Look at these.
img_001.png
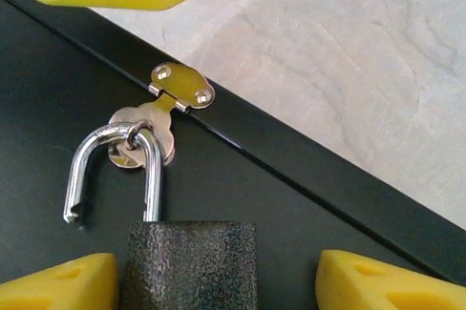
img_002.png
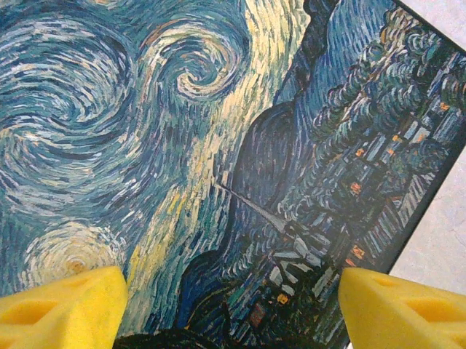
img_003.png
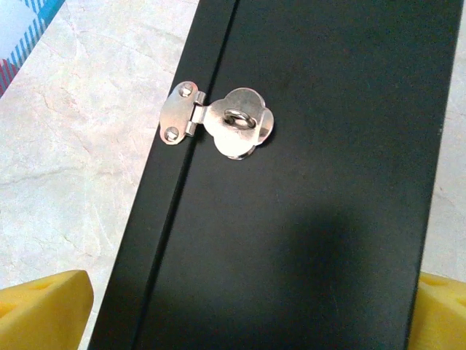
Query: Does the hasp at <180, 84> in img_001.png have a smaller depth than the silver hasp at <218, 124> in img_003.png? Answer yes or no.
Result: no
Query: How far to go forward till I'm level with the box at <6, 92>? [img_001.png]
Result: approx. 5.0 cm
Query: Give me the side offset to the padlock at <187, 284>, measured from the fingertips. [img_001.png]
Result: 0.7 cm left
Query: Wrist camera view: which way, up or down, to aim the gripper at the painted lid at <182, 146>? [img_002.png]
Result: up
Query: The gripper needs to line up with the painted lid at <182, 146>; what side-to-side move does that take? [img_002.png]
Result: 1.7 cm left
